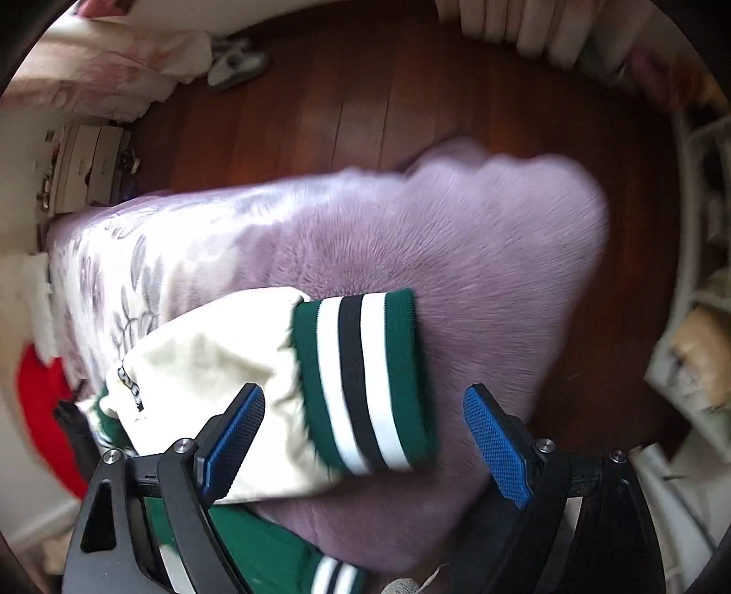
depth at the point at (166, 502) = 4.4 cm
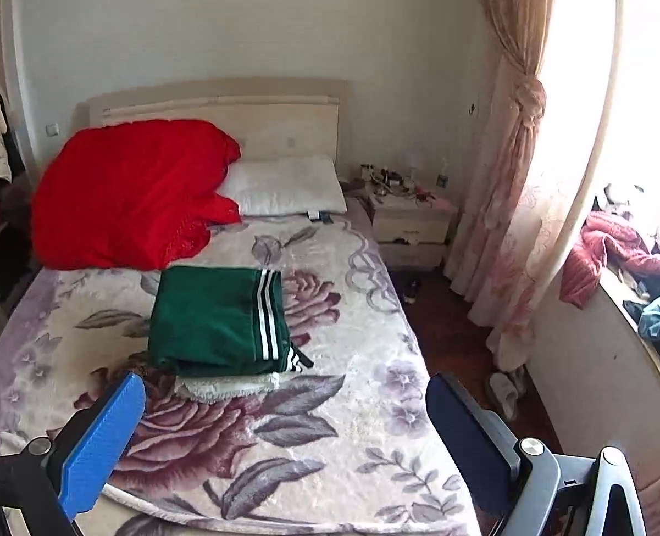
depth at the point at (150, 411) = 82.1 cm
